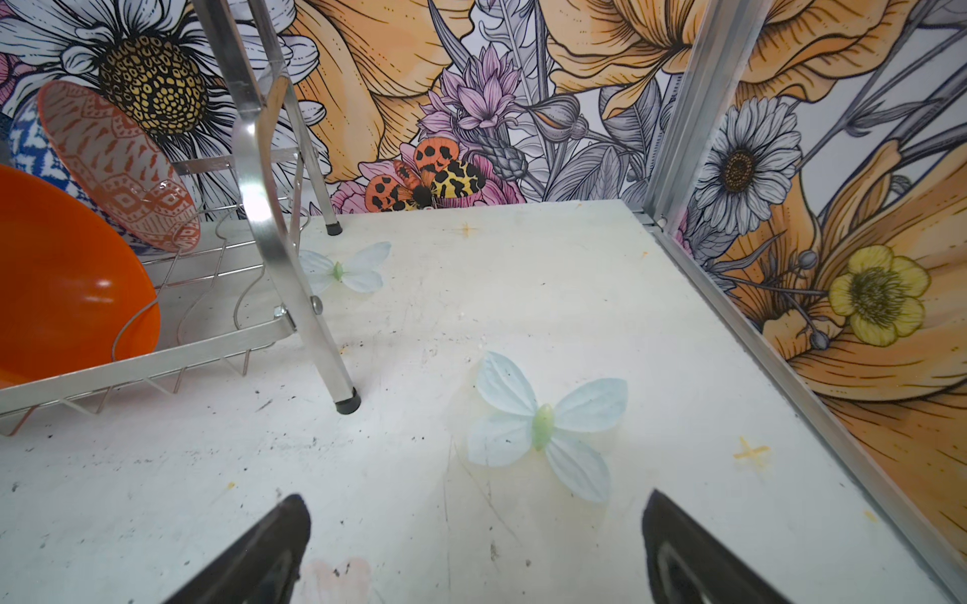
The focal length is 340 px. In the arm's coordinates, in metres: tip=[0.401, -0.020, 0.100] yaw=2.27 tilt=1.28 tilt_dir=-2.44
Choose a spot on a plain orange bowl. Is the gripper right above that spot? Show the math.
Plain orange bowl: pixel (78, 286)
Spot straight below the gripper: (475, 590)
Gap right in the image ~ -0.257 m
Gap up in the image ~ 0.145 m
Image right, in the arm's axes = (cos(yaw), sin(yaw)) = (cos(2.27), sin(2.27)) = (-0.644, 0.765)
Image up, in the arm's axes = (-sin(yaw), cos(yaw)) = (-0.765, -0.644)
Move = gap right * image right + gap up * image up = -0.257 * (-0.644, 0.765) + 0.145 * (-0.765, -0.644) = (0.055, -0.290) m
Goal = tip + move = (0.401, -0.020) + (0.055, -0.290) = (0.456, -0.310) m
Length of the move = sqrt(0.055**2 + (-0.290)**2) = 0.295 m
Lined up (within 0.02 m)? 0.295 >= 0.02, so no
